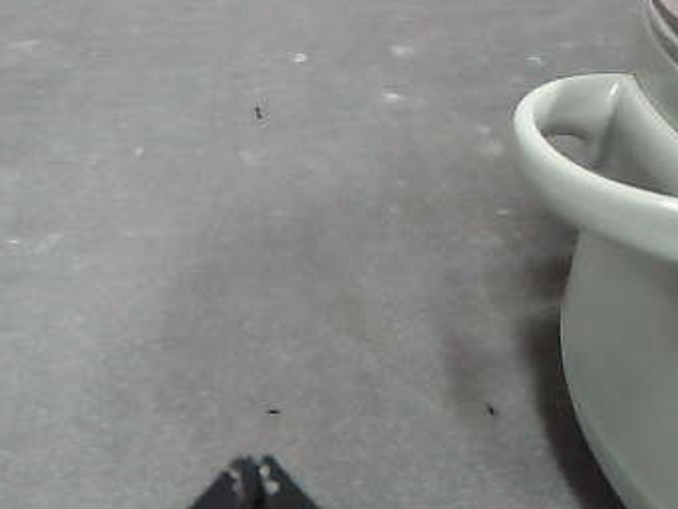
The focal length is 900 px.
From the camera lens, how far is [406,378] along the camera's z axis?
320 millimetres

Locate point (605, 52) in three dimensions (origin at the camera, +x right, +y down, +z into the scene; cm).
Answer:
(15.8, -12.0, 56.9)

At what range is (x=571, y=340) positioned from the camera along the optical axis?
0.276 meters

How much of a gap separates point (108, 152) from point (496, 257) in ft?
0.692

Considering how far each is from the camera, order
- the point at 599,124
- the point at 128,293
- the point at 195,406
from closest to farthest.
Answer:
1. the point at 599,124
2. the point at 195,406
3. the point at 128,293

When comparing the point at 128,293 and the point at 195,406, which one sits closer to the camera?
the point at 195,406

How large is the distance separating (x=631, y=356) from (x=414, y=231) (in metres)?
0.179

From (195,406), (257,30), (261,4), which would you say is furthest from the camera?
(261,4)

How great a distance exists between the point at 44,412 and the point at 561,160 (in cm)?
19.9

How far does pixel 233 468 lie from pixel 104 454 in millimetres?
178

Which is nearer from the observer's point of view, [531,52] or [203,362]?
[203,362]

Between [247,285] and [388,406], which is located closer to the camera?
[388,406]

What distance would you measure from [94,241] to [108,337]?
7.1cm

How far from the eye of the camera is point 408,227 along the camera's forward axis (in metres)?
0.404

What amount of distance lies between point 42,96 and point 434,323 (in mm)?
304

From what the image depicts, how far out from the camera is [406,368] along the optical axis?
325mm

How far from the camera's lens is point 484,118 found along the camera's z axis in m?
0.496

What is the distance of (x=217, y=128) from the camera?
1.607ft

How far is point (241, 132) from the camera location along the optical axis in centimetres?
48.7

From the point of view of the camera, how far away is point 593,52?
57.0 centimetres

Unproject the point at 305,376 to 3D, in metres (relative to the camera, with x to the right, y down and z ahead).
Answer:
(-0.012, 0.044, 0.321)

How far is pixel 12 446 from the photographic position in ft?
0.949

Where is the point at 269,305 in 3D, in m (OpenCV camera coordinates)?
(-0.028, 0.020, 0.357)
